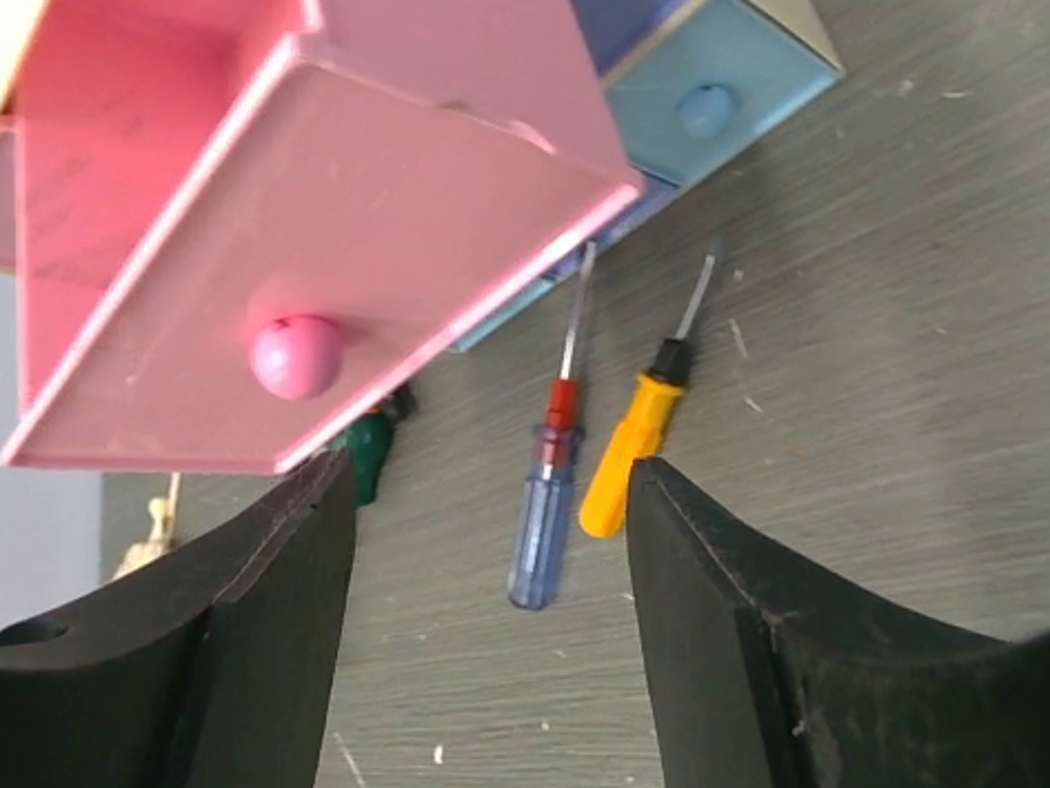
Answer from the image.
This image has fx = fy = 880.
- Between the pink knob at column 298, row 349 and the pink drawer at column 307, row 94, which is further from where the shot was taken? Answer in a sentence.
- Of the two, the pink drawer at column 307, row 94 and the pink knob at column 298, row 349, the farther is the pink knob.
- open gripper how much for the pink knob at column 298, row 349? Answer in a sentence.
- From the image, the width of the pink knob at column 298, row 349 is estimated at 1.9 cm.
- Please give distance of the pink drawer at column 307, row 94 from the pink knob at column 298, row 349. Answer in a sentence.
- The pink drawer at column 307, row 94 and the pink knob at column 298, row 349 are 6.7 cm apart.
